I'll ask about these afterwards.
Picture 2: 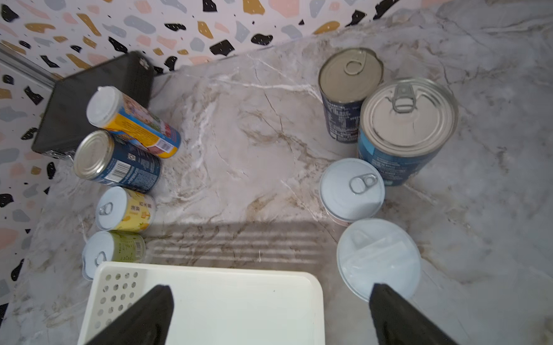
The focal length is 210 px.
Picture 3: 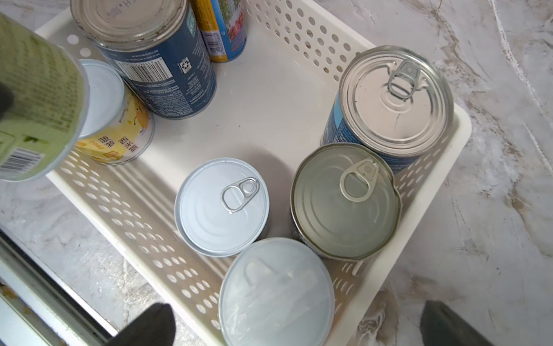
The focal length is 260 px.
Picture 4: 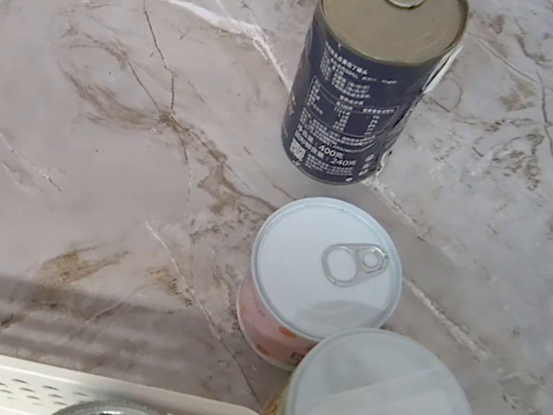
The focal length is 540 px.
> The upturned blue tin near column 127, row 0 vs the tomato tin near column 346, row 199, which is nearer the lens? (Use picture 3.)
The tomato tin
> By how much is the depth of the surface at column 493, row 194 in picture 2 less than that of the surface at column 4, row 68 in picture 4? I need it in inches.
4.5 in
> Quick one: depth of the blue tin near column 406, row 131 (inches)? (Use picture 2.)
8.4 in
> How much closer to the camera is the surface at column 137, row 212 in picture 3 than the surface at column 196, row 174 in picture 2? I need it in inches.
5.9 in
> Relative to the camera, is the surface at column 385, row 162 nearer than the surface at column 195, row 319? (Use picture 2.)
Yep
